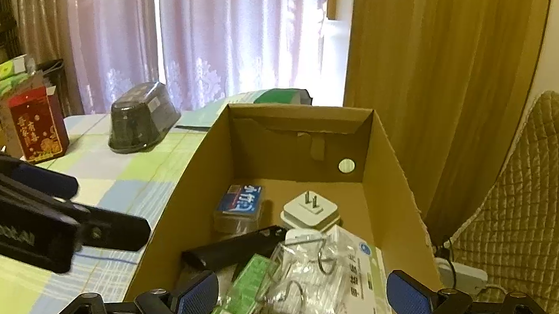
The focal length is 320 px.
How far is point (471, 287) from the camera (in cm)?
68.7
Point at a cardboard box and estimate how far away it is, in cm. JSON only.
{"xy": [290, 149], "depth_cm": 46.3}
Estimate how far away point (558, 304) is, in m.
0.417
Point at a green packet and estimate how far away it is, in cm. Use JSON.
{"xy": [238, 307], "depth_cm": 25.5}
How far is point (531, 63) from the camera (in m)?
0.586
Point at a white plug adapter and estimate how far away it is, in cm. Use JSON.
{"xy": [308, 210], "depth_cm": 40.0}
